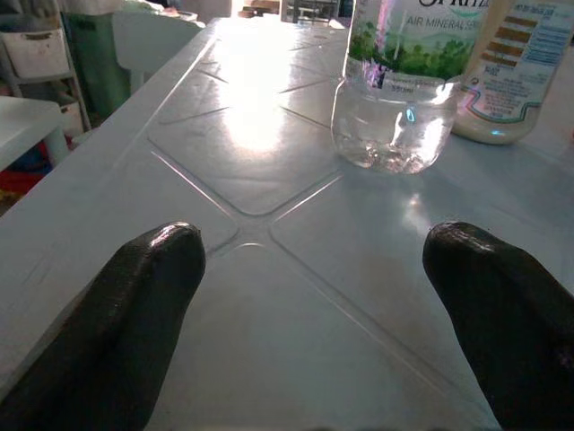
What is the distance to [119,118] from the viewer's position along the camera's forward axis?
0.230 m

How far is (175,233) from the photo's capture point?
0.088 metres

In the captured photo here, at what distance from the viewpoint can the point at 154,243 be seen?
80mm

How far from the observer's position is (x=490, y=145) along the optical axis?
0.782 feet

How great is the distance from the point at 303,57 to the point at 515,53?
0.250 metres

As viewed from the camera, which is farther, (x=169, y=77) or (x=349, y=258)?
(x=169, y=77)

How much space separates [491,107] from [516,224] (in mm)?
100

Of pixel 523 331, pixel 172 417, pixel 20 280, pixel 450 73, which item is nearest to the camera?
pixel 523 331

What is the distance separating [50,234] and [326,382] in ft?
0.375

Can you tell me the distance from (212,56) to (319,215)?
300mm

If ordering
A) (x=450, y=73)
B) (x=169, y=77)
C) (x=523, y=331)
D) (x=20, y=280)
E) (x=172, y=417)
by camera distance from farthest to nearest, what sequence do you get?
1. (x=169, y=77)
2. (x=450, y=73)
3. (x=20, y=280)
4. (x=172, y=417)
5. (x=523, y=331)

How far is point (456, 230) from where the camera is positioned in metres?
0.092

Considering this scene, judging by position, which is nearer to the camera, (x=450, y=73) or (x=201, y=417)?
(x=201, y=417)

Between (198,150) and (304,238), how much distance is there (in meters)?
0.092

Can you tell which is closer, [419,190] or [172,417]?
[172,417]

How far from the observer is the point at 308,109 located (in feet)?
0.884

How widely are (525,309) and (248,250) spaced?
0.093 meters

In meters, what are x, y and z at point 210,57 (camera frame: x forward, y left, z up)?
(0.381, 0.086, 0.168)

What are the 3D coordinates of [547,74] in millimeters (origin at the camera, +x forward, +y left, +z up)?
(214, -153, 84)

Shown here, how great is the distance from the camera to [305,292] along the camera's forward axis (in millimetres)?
122

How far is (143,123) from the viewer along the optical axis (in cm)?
22.5

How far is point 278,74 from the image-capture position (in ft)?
1.129

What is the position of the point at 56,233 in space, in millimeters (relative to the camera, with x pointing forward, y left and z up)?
(136, 89, -7)
